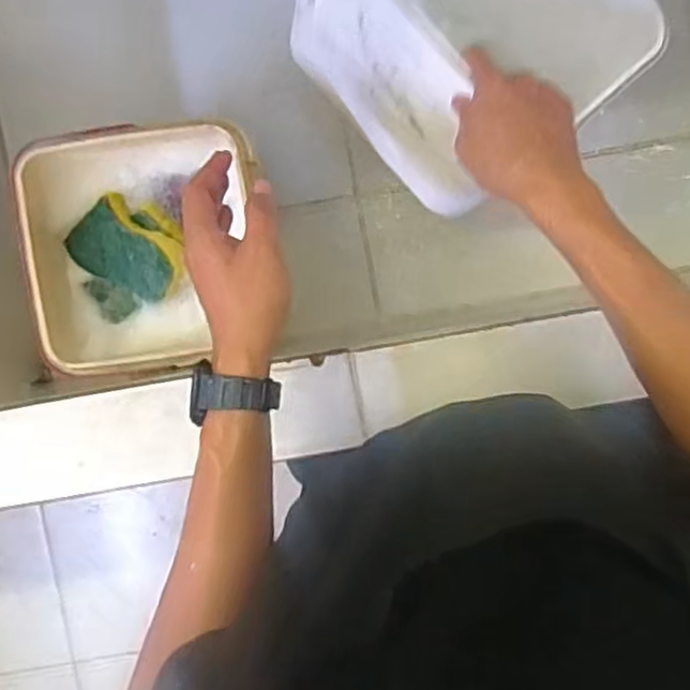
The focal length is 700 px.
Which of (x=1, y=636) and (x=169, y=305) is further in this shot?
(x=1, y=636)

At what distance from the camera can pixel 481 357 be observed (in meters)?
0.547

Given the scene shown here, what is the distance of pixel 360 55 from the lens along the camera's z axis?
575 mm

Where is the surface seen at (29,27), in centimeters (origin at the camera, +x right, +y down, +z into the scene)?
(-36.0, -37.7, 84.7)

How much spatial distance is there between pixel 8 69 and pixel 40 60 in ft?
0.120

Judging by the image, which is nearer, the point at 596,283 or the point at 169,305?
the point at 596,283

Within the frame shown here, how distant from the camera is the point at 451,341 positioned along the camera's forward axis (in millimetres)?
552

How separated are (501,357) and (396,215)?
0.846 feet

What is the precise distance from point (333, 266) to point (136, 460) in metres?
0.288

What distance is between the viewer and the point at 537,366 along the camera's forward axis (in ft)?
1.774

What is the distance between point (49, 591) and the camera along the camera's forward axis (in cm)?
159.4

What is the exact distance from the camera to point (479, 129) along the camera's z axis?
1.501 feet

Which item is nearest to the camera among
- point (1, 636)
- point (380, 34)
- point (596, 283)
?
point (596, 283)

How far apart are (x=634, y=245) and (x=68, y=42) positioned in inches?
29.09

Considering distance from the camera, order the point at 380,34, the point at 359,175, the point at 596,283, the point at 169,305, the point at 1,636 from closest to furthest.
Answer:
the point at 596,283 → the point at 380,34 → the point at 169,305 → the point at 359,175 → the point at 1,636

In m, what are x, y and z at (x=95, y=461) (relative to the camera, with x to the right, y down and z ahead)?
(-0.200, 0.093, 0.619)

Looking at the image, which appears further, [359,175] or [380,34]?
[359,175]

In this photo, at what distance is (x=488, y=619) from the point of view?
0.277 metres

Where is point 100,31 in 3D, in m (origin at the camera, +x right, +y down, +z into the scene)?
(-0.285, -0.381, 0.859)

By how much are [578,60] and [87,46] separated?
607 millimetres

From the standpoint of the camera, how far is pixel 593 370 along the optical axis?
533mm

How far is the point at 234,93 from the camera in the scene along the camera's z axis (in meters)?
0.800

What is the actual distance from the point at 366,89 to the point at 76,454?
39.7 cm
